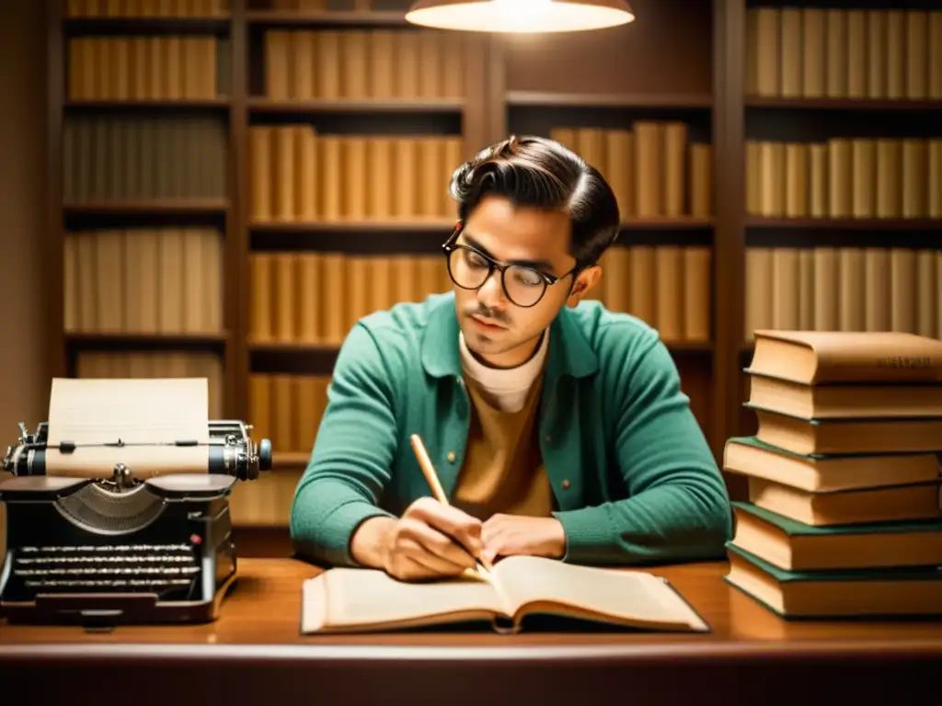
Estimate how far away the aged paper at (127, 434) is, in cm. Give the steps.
Edges: (48, 428), (208, 427)
Real span ≈ 18.9 cm
Apparent span = √((208 − 48)² + (428 − 427)²) = 160 px
Focal length ≈ 1170 px
Depth = focal length × real span / apparent span = 1170 × 18.9 / 160 = 138.2 cm
